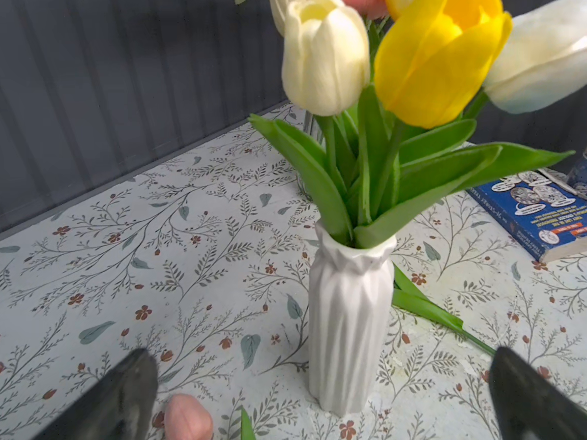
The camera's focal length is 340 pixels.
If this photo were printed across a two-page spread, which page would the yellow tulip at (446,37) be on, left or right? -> right
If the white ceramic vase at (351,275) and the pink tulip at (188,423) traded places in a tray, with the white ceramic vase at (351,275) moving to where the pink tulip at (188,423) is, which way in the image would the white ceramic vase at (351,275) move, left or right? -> left
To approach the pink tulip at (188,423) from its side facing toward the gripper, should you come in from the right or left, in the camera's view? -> right
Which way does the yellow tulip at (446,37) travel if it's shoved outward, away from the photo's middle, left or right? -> right
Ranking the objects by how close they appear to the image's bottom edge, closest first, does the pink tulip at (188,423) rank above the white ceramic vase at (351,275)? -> yes
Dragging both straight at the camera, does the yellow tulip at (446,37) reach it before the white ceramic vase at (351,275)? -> yes
